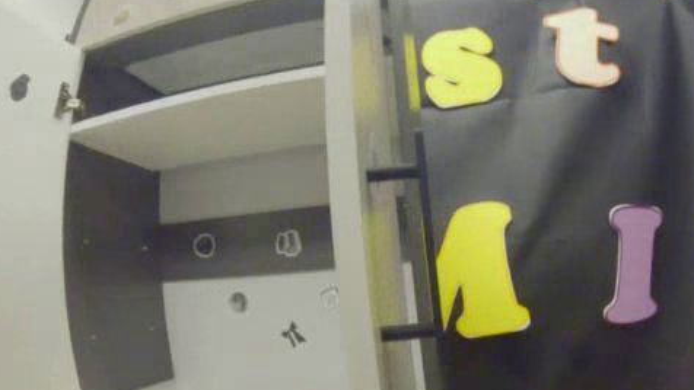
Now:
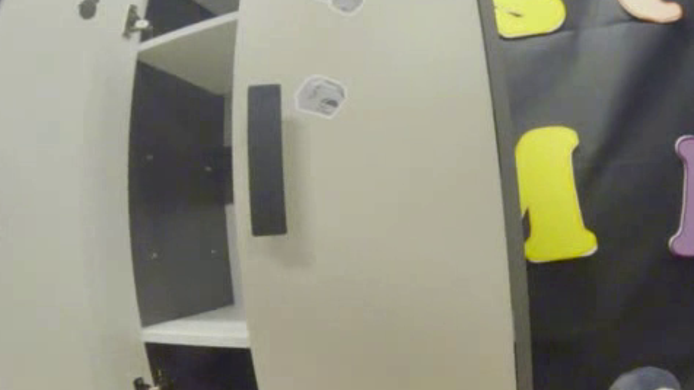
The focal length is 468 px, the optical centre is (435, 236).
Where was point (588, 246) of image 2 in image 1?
[521, 321]
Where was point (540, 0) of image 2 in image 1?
[477, 67]
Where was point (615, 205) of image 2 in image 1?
[549, 279]
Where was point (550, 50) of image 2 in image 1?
[485, 120]
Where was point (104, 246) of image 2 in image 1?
[44, 331]
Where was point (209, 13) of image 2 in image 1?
[143, 88]
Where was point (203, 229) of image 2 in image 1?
[141, 310]
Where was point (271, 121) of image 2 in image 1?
moved
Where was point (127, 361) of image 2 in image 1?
out of view
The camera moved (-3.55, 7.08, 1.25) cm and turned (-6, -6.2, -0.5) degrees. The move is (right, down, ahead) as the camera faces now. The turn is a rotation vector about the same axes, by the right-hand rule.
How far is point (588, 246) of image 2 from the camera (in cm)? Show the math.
Match in image 1: (521, 321)
Lens distortion: too large to triangulate
Depth ≈ 92.0 cm
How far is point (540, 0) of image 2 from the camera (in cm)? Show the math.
Match in image 1: (477, 67)
Lens distortion: too large to triangulate
Depth ≈ 96.6 cm
